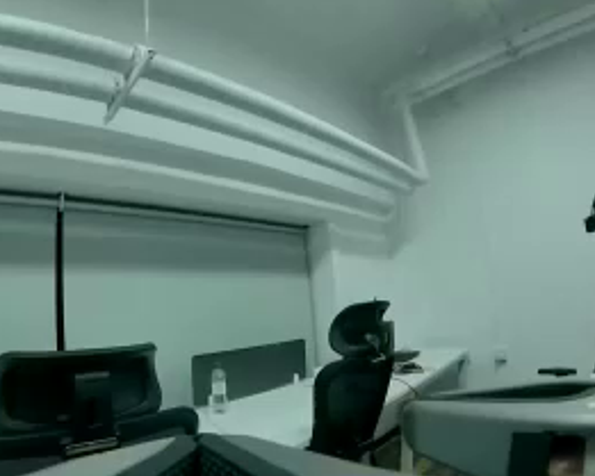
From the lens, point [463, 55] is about 8.6 feet away.
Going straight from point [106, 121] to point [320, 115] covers 5.5 feet.
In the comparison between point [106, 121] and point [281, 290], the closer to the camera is point [106, 121].
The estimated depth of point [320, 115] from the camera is 8.3 feet.
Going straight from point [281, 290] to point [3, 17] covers 6.5 feet.
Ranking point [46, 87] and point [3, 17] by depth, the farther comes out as point [46, 87].
